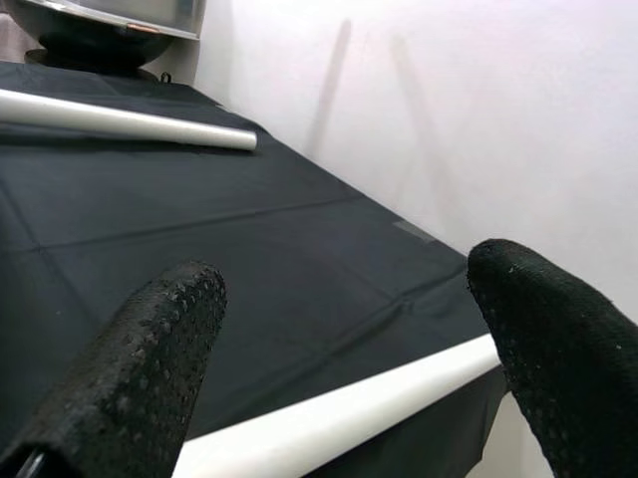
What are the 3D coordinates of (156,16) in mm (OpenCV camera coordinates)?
(-367, -485, 891)

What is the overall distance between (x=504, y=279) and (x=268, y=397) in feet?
0.65

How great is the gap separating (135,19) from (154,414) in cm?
102.3

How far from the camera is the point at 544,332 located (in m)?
0.07

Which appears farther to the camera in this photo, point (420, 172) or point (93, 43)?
point (93, 43)

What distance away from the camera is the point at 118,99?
2.348 feet

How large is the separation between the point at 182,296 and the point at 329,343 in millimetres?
242

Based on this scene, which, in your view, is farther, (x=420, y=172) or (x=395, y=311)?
(x=420, y=172)

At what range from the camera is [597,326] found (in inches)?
2.59

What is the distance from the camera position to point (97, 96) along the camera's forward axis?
0.71m

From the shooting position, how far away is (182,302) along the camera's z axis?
7.6 centimetres

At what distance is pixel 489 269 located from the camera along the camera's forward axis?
0.297 feet

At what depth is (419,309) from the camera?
0.39 metres

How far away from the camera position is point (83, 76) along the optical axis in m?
0.74

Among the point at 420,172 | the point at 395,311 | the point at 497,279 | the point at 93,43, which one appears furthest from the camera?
the point at 93,43

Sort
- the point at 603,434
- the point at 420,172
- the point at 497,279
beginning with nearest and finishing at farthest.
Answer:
the point at 603,434
the point at 497,279
the point at 420,172

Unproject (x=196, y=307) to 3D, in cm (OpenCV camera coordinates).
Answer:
(-2.5, 1.4, 8.2)

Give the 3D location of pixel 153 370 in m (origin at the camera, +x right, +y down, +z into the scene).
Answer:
(-0.027, 0.021, 0.064)

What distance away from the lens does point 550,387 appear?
0.07m

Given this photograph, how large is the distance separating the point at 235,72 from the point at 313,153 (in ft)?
0.85

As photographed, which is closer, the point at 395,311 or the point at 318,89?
the point at 395,311

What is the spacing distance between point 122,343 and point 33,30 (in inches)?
41.68

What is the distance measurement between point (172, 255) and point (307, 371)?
0.16 metres
